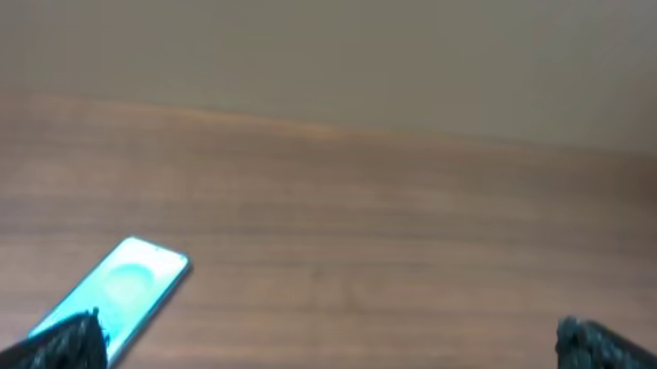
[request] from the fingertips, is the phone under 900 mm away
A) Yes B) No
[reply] A)
